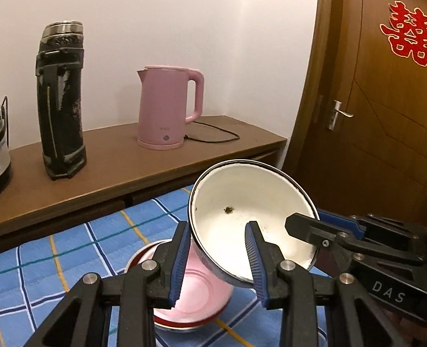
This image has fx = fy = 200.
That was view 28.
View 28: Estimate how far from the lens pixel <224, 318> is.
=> 216 mm
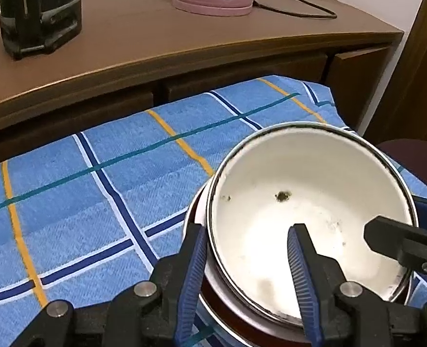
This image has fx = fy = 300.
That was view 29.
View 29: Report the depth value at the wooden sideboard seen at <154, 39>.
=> 330 mm
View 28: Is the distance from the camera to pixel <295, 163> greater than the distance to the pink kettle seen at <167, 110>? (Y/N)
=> Y
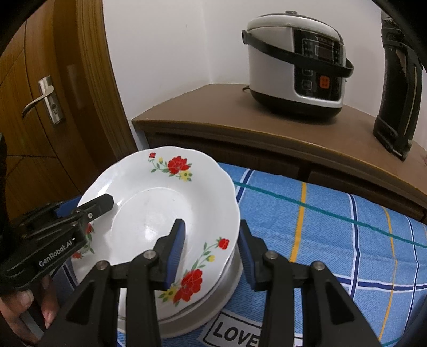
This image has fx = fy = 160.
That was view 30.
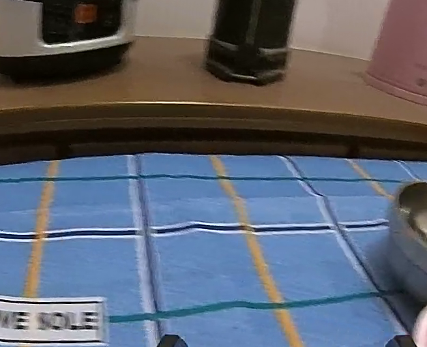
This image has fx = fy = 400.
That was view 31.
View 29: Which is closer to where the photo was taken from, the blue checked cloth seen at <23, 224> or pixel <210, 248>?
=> pixel <210, 248>
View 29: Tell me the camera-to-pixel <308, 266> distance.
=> 89 mm
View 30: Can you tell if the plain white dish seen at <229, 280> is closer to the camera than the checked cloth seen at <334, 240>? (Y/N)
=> Y
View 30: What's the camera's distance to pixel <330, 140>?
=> 191 mm
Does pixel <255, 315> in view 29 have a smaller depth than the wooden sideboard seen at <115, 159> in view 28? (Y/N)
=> Y
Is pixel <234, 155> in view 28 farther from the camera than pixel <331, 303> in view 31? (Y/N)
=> Y
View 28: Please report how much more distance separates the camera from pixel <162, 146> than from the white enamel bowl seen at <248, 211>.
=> 354 mm
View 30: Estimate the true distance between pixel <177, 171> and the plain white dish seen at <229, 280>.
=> 118 mm
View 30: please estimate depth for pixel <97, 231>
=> 137 mm
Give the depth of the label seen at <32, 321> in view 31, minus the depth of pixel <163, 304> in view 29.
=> 130 mm
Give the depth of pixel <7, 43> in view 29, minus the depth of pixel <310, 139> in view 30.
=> 75 mm
